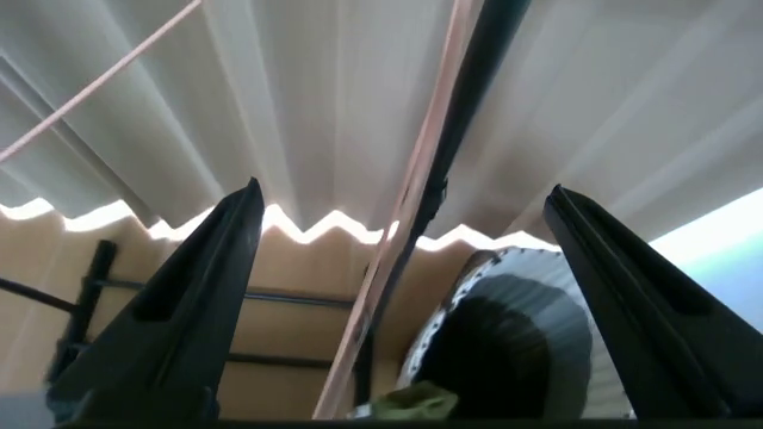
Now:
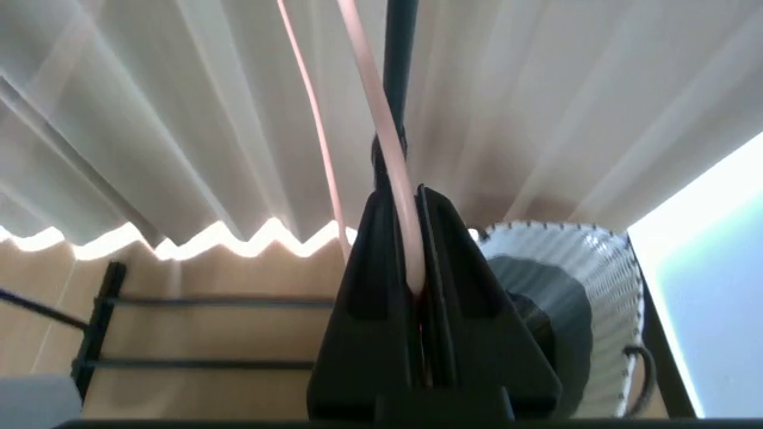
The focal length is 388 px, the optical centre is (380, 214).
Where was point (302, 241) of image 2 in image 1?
[303, 228]
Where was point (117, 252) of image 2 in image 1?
[108, 226]
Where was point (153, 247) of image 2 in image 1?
[146, 226]
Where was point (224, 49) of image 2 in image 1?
[242, 41]
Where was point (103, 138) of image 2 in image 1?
[101, 120]
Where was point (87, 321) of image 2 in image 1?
[74, 301]
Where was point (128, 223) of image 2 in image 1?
[121, 200]
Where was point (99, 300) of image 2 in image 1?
[87, 281]
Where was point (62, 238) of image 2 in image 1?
[51, 209]
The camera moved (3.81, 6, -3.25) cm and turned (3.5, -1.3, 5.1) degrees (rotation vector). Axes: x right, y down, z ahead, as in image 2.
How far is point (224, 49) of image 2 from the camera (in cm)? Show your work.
Same point in image 1: (242, 41)
Lens distortion: small
Corrected for the turn = (242, 41) rotated by (-3.5, 1.3, -5.1) degrees = (242, 82)
Disparity in y = 82 - 49 = 33 px
Pixels from centre = 82 - 214 = -132 px
Depth = (focal length * move down - pixels from centre * move ahead) / disparity = (388 * 6 - (-132) * (-3.25)) / 33 = (2328 - 429) / 33 = 1899 / 33 = 57.5 cm
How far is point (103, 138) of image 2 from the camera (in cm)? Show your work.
Same point in image 1: (101, 120)
Lens distortion: small
Corrected for the turn = (101, 120) rotated by (-3.5, 1.3, -5.1) degrees = (111, 170)
Disparity in y = 170 - 138 = 32 px
Pixels from centre = 170 - 214 = -44 px
Depth = (focal length * move down - pixels from centre * move ahead) / disparity = (388 * 6 - (-44) * (-3.25)) / 32 = (2328 - 143) / 32 = 2185 / 32 = 68.3 cm
